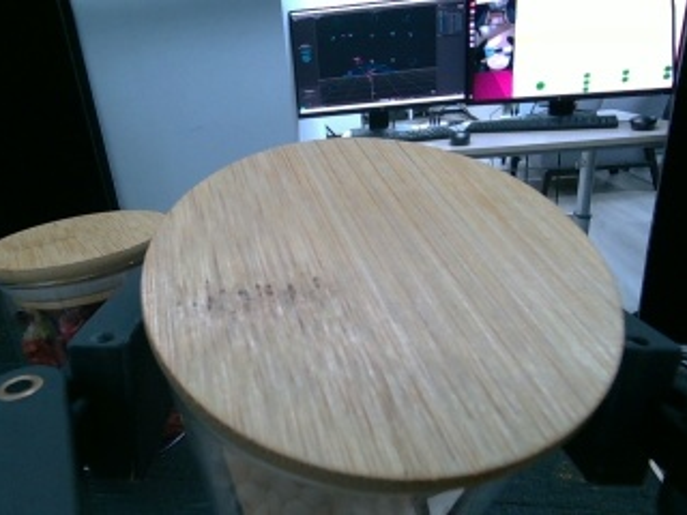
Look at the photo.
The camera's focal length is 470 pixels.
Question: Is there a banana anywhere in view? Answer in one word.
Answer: No

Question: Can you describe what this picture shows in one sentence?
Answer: A gripper is around a clear jar with a round wooden lid, with a second wooden-lidded jar to the left and a desk with two monitors and keyboards in the background.

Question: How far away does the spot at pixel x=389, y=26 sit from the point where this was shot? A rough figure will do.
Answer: 1.6 meters.

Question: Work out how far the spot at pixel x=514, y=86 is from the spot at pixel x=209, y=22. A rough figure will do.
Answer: 1.0 meters.

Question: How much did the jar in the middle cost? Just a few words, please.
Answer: Can't tell from the photo.

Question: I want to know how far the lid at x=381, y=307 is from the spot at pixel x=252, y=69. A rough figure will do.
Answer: 1.6 meters.

